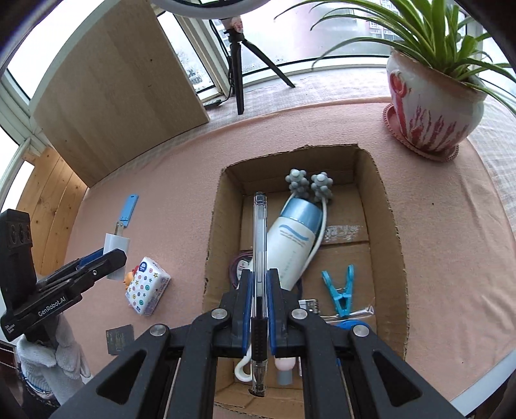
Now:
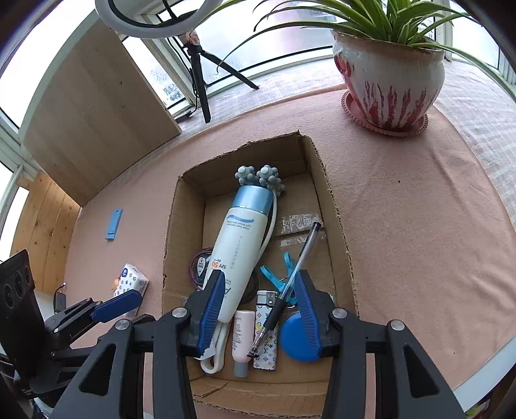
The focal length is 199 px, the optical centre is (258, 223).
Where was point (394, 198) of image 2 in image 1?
[428, 219]
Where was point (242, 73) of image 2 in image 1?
[279, 68]
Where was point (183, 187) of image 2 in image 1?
[225, 181]
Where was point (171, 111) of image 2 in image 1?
[200, 97]
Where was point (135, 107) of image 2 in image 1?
[163, 88]
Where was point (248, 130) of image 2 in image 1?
[288, 129]
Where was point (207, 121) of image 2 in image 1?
[240, 113]
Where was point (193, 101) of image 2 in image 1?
[224, 89]
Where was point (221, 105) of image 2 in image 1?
[254, 99]
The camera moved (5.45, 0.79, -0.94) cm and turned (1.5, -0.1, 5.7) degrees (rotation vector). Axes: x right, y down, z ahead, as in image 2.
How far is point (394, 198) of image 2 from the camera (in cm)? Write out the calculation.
Match in image 1: (428, 219)
Lens distortion: too large to triangulate
Depth ~ 19.2 cm
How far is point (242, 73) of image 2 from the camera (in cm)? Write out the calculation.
Match in image 1: (279, 68)
Lens distortion: too large to triangulate
Depth ~ 43.3 cm
